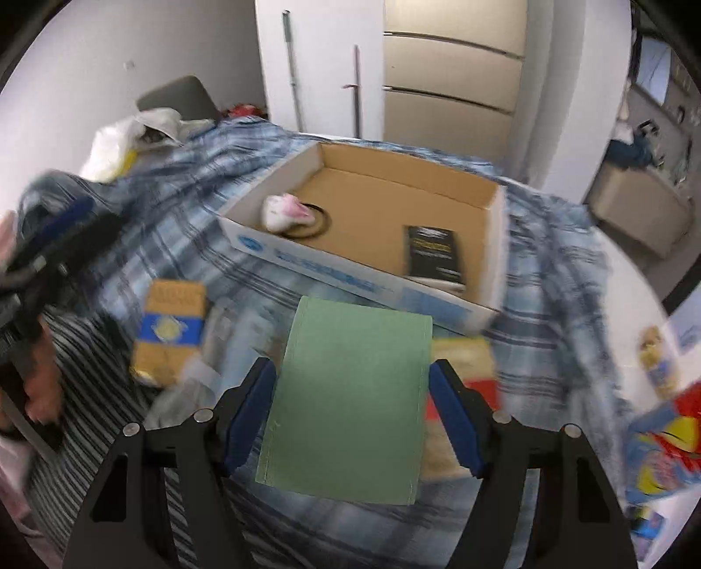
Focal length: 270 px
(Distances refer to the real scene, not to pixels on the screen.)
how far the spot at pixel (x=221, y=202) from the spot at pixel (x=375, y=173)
Approximately 0.201m.

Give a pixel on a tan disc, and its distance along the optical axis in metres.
Not in frame.

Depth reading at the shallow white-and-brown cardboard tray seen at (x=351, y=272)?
Approximately 0.191m.

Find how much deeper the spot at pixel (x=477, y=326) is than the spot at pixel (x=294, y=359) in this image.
Approximately 0.057m.

